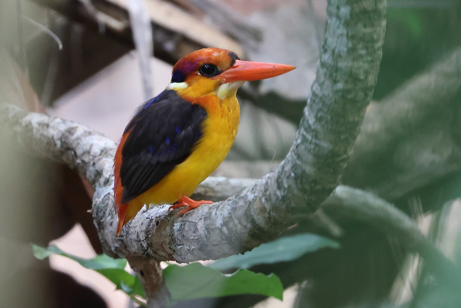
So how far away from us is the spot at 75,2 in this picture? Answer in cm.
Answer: 39.3 centimetres
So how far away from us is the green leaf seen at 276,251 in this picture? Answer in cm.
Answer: 29.6 centimetres
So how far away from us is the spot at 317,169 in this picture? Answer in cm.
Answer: 17.1 centimetres
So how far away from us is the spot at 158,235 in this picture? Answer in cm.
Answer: 24.3 centimetres
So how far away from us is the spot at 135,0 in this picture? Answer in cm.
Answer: 35.6 centimetres
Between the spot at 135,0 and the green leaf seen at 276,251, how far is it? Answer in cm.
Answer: 15.8 centimetres
